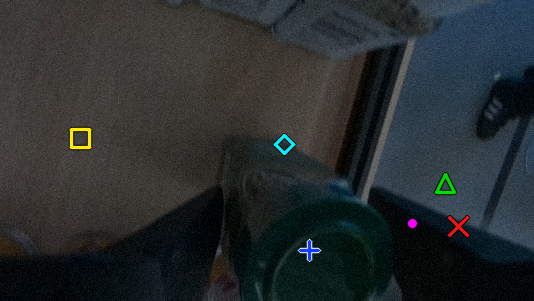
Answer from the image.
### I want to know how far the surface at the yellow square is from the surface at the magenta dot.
160 millimeters

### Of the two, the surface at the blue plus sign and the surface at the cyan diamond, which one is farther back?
The surface at the cyan diamond

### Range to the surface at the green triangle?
1310 millimeters

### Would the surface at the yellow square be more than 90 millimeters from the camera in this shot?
Yes

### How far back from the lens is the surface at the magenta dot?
78 millimeters

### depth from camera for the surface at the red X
70 millimeters

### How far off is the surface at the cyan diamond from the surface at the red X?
105 millimeters

